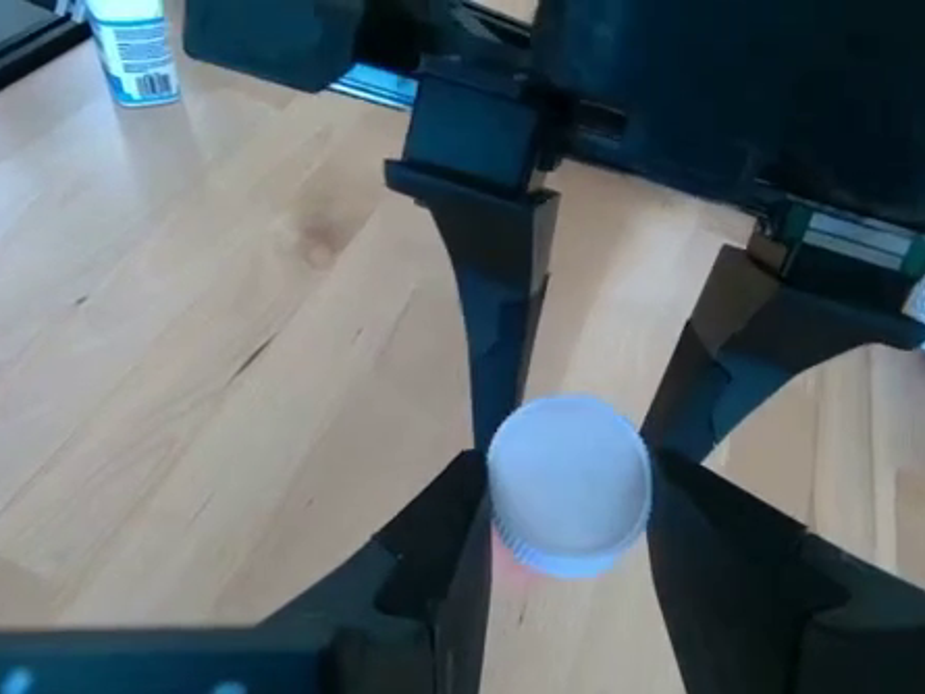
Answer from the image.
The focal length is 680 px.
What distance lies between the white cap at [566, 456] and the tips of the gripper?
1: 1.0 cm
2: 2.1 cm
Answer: 1
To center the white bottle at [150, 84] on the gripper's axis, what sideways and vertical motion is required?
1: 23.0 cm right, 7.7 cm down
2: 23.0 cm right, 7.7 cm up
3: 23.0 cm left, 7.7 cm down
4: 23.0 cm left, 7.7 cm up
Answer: 4
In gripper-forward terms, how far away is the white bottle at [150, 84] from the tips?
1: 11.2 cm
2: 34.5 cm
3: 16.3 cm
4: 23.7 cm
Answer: 2
